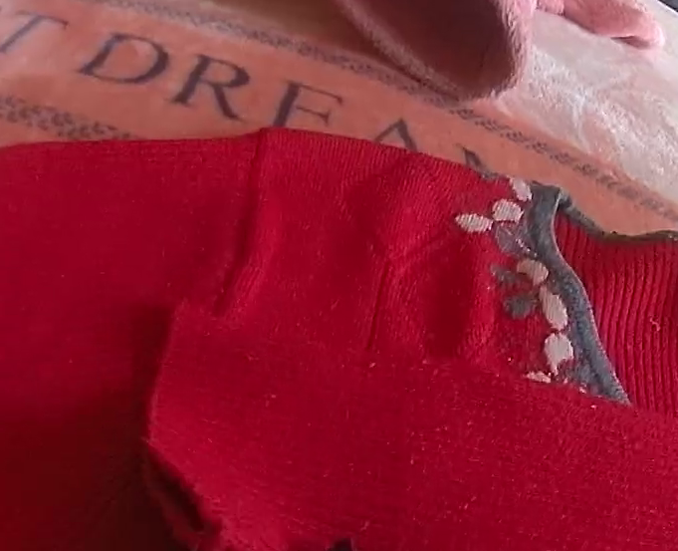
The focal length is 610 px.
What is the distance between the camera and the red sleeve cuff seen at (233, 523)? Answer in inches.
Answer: 4.2 in.
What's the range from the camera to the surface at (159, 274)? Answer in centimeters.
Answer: 16.0 cm.
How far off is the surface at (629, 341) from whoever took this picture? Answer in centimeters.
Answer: 19.2 cm.
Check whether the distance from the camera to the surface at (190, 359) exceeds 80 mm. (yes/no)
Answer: Yes.
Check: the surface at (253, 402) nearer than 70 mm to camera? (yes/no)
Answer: No.
